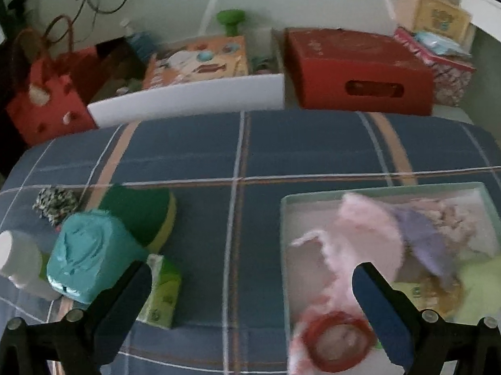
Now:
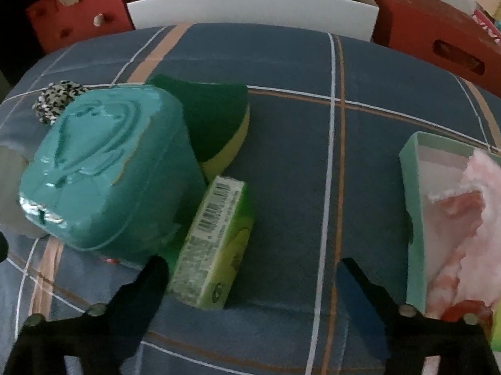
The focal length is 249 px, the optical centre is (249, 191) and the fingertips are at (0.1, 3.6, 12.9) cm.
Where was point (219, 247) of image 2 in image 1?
[153, 291]
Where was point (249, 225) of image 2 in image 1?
[176, 278]
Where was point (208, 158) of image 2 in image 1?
[149, 243]
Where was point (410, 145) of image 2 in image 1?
[281, 208]
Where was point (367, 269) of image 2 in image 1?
[257, 297]
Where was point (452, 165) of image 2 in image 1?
[329, 209]
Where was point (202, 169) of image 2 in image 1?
[147, 250]
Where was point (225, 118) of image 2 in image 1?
[157, 216]
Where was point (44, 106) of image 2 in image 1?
[42, 207]
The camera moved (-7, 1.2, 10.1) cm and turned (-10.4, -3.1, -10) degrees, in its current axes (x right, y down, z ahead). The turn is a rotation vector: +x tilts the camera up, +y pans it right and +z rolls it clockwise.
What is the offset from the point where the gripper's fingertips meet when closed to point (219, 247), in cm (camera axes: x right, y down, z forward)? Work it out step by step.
Same point in image 1: (153, 291)
Lens distortion: too large to triangulate
Depth by eye: about 10.9 cm
Right of the camera = (x - centre x) * depth / focal length = (219 - 249) * 10.9 / 249 = -1.3 cm
Down from the camera = (y - centre y) * depth / focal length = (247 - 191) * 10.9 / 249 = 2.5 cm
From the fingertips = (right, down, depth) - fingertips = (-1.3, 2.5, 10.9) - (0.1, 3.6, 12.9) = (-1.4, -1.1, -2.0) cm
Between the fingers? maybe
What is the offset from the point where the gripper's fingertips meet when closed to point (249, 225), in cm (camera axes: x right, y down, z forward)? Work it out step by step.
Same point in image 1: (176, 278)
Lens distortion: too large to triangulate
Depth by eye: about 14.0 cm
Right of the camera = (x - centre x) * depth / focal length = (249 - 249) * 14.0 / 249 = 0.0 cm
Down from the camera = (y - centre y) * depth / focal length = (225 - 191) * 14.0 / 249 = 1.9 cm
From the fingertips = (right, down, depth) - fingertips = (0.0, 1.9, 14.0) - (0.1, 3.6, 12.9) = (-0.1, -1.7, 1.1) cm
Between the fingers? maybe
